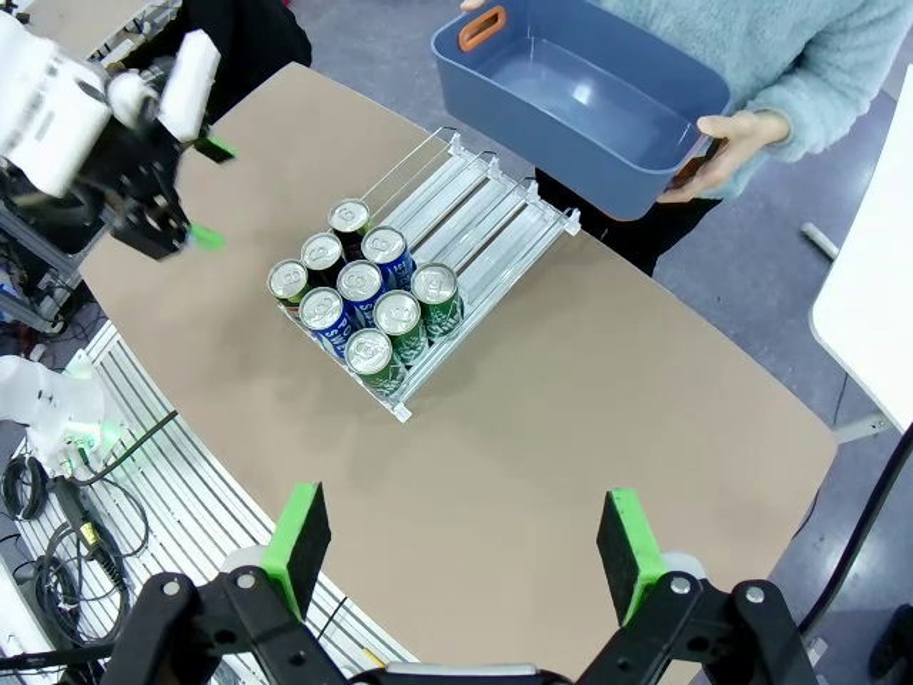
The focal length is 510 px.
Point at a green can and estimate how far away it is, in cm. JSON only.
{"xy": [397, 310], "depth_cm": 55.4}
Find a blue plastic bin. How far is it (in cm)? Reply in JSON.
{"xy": [575, 89], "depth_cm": 54.6}
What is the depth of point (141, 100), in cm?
26.2
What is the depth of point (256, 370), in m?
0.694
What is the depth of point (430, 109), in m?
1.878
